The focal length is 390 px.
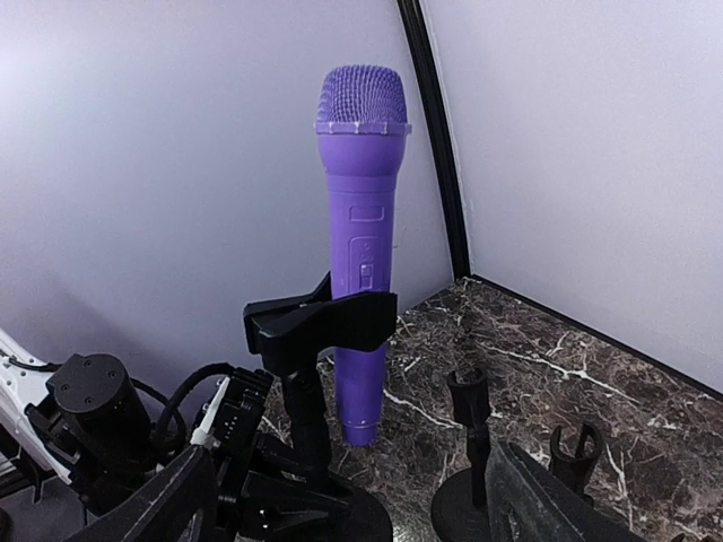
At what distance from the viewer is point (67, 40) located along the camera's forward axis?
1.246ft

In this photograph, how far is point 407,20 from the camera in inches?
24.16

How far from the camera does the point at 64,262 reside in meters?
0.483

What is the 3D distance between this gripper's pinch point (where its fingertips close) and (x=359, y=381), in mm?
127

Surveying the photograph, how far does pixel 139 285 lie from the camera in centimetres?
55.4

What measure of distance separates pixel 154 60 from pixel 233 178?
0.228 meters

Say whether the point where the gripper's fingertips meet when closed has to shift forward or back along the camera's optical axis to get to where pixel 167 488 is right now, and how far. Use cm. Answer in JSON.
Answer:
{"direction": "back", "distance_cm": 2.4}

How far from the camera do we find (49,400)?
0.248m

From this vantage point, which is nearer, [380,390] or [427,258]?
[380,390]

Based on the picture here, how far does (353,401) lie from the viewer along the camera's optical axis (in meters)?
0.227

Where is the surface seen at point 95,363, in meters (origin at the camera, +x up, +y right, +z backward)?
(-0.063, -0.176, -0.222)

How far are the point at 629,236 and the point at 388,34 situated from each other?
0.535m

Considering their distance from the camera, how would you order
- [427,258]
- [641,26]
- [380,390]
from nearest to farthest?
[380,390] → [641,26] → [427,258]

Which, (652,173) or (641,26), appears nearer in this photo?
(641,26)

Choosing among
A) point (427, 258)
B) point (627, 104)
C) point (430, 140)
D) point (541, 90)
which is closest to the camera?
point (627, 104)

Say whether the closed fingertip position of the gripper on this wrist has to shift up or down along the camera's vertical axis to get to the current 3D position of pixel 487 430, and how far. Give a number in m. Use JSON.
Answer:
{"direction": "down", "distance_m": 0.084}

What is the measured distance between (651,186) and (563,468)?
1.294ft

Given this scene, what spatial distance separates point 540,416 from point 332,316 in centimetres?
41.0

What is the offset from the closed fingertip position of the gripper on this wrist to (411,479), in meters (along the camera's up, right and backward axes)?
(-0.208, 0.076, -0.340)

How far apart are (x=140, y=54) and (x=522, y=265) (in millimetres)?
746

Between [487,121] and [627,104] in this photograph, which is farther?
[487,121]

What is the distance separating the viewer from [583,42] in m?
0.387

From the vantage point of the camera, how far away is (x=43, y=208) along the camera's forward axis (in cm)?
44.3

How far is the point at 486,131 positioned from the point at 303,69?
33.4 centimetres

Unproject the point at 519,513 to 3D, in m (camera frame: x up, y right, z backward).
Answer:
(-0.059, 0.041, -0.075)

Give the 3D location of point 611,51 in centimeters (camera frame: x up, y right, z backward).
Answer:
(28.1, 33.2, -35.9)

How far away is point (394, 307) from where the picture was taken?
21.2 centimetres
